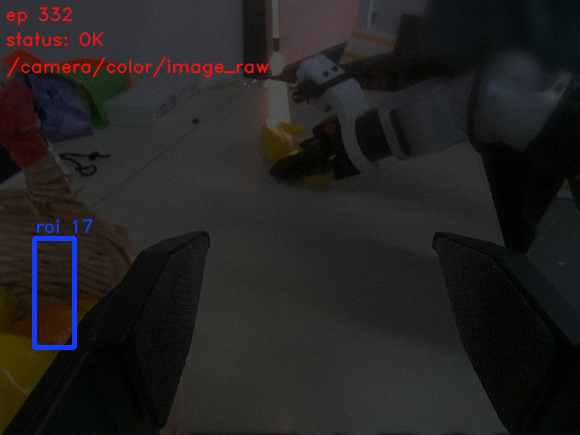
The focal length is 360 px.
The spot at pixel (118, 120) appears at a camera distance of 52.0 cm.
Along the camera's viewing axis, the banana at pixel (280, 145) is 40.4 cm out.
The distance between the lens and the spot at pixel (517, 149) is 26.6 cm.
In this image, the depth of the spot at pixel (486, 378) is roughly 7.7 cm.
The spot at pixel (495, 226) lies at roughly 32.9 cm from the camera.
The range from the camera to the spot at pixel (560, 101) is 24.0 cm.
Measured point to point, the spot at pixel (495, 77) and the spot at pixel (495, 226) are 13.9 cm apart.
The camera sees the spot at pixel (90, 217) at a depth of 17.7 cm.
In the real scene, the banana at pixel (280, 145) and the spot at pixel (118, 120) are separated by 27.1 cm, point to point.
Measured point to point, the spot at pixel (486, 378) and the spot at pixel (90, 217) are 17.6 cm apart.
